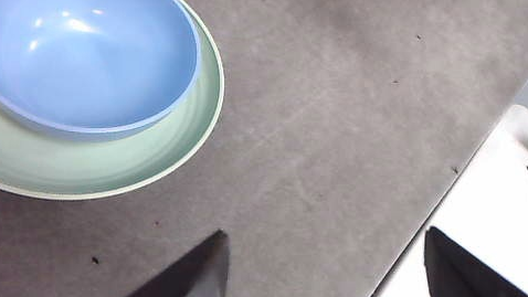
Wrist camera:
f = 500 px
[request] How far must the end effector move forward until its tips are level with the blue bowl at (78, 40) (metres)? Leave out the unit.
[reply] 0.253
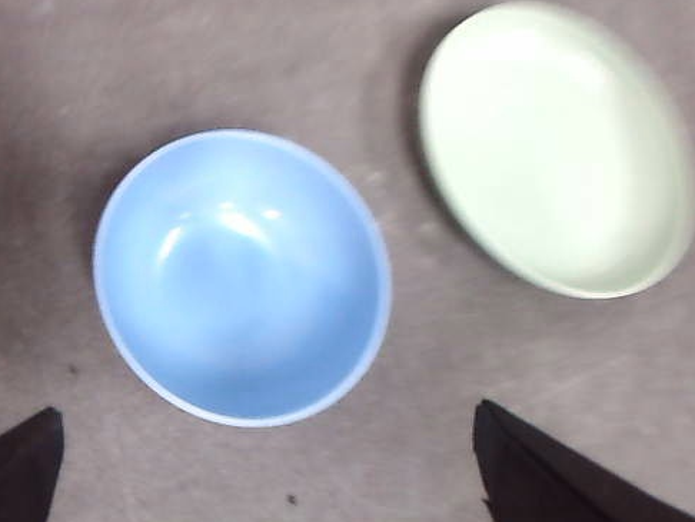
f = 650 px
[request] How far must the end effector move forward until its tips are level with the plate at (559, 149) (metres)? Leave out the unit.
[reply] 0.332
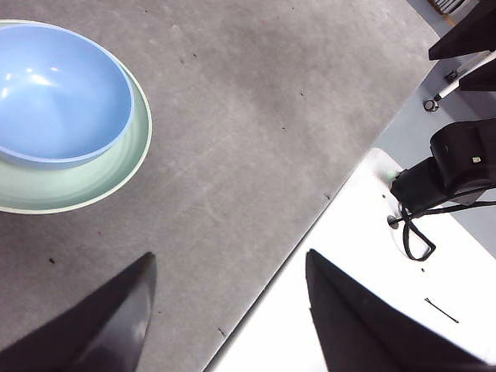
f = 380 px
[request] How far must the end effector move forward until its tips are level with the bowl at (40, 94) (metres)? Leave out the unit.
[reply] 0.252
